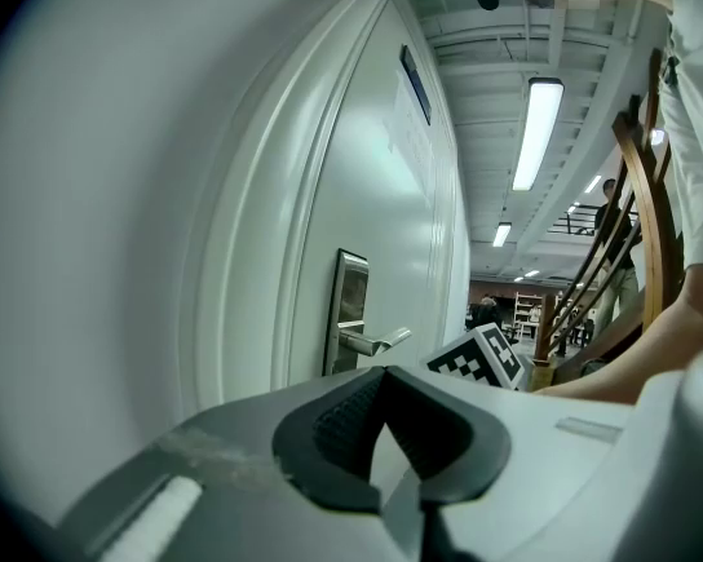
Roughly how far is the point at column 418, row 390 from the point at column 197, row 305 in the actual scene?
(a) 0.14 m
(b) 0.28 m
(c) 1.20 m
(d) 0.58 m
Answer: a
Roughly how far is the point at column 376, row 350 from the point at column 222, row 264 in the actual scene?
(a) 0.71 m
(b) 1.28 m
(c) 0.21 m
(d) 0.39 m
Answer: c
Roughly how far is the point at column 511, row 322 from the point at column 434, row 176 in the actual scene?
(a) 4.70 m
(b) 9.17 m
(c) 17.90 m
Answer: a
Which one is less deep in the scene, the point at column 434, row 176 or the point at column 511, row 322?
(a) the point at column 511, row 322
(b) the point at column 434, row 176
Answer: b
